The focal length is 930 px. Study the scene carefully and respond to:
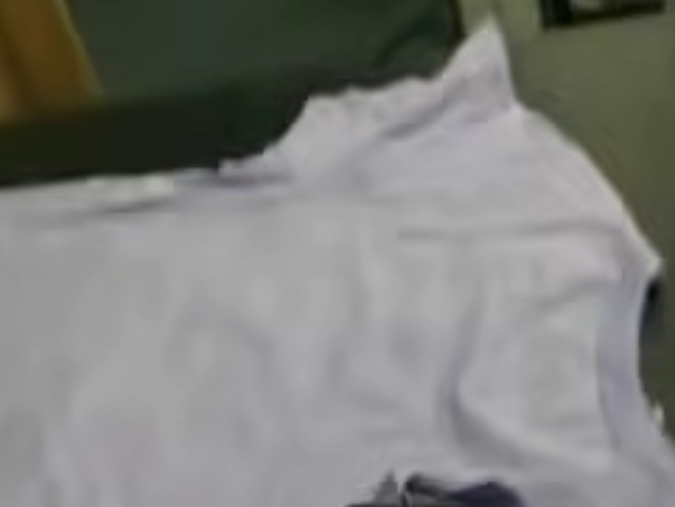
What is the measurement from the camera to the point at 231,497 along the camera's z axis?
1.213 ft

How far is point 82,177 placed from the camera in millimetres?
636

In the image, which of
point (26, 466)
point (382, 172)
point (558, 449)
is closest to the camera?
point (558, 449)

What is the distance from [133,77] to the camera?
298.5cm

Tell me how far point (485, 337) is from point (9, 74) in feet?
7.92

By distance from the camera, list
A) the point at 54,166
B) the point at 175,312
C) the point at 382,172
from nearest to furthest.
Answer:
the point at 175,312 < the point at 382,172 < the point at 54,166

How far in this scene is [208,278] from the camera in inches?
19.70

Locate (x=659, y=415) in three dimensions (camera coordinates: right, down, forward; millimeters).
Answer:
(126, 64, 356)

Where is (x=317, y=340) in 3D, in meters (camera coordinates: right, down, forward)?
(-0.009, 0.041, 0.437)

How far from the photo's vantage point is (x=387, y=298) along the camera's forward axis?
45.2 cm

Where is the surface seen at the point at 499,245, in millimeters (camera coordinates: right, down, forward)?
(82, -4, 465)

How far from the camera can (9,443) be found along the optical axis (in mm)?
424

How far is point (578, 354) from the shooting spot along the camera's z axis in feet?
1.28

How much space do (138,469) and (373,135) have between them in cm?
28.0

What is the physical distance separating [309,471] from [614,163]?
25.3 centimetres

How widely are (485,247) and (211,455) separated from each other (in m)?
0.17

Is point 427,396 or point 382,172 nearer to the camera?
point 427,396

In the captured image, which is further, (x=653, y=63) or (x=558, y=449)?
(x=653, y=63)

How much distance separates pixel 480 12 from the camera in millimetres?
1358

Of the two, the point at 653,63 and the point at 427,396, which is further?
the point at 653,63

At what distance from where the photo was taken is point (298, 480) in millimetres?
369

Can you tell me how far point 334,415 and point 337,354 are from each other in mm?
40

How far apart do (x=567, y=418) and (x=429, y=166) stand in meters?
0.22
